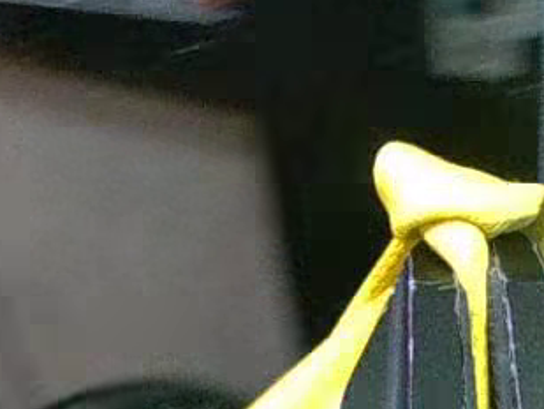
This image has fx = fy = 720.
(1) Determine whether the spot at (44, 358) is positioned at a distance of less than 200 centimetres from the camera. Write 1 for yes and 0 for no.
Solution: 1
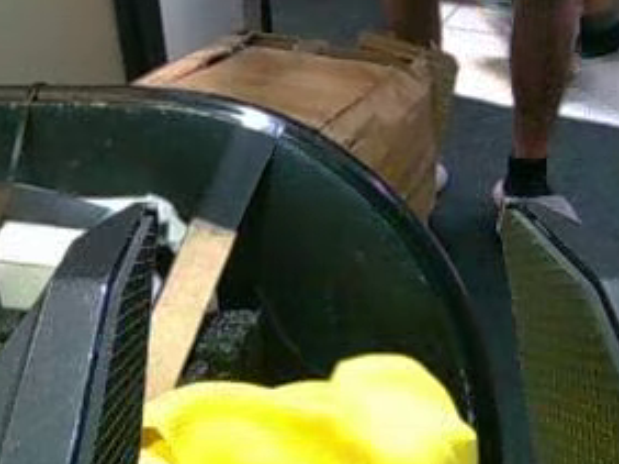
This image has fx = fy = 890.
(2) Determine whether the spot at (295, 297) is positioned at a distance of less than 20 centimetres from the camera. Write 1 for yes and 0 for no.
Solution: 0
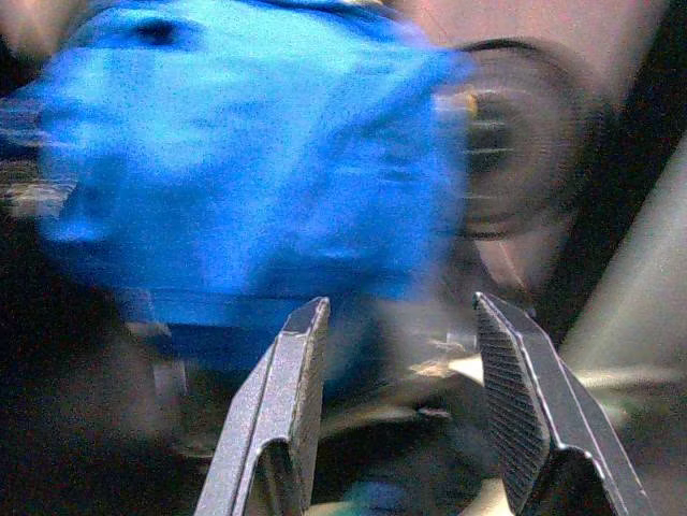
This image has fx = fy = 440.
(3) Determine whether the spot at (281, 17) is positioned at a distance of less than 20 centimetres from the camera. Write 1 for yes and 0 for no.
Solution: 0
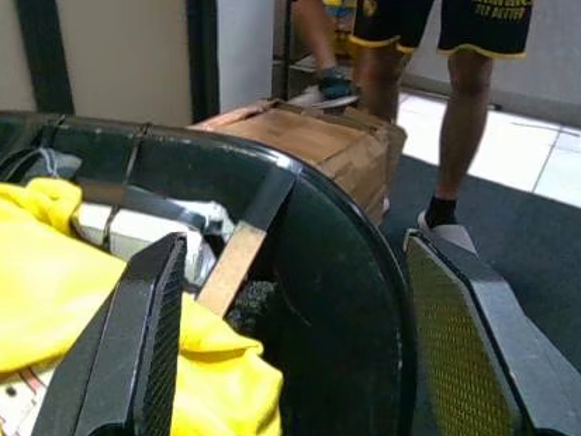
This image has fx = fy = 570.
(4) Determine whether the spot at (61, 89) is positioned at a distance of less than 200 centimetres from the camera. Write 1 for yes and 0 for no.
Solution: 1
